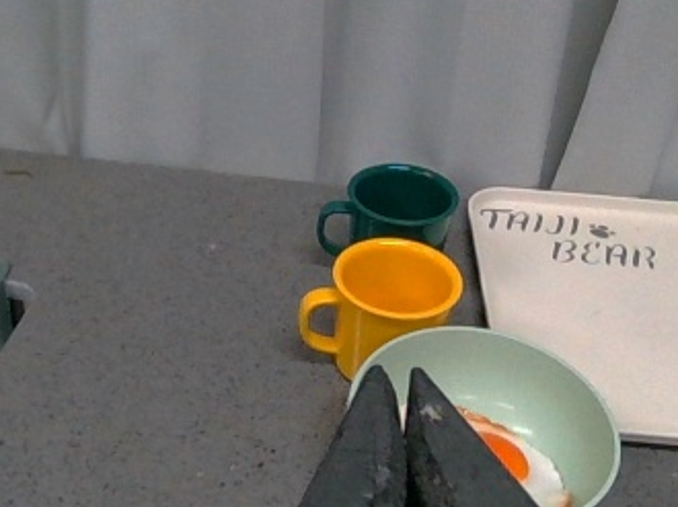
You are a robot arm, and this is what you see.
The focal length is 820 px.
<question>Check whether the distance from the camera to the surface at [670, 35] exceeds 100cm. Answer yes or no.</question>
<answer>no</answer>
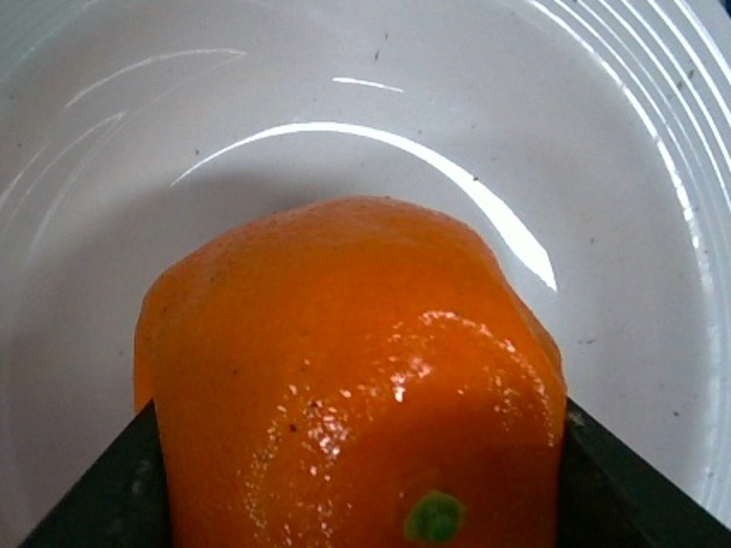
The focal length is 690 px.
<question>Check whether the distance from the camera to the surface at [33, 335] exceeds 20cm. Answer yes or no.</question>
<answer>no</answer>
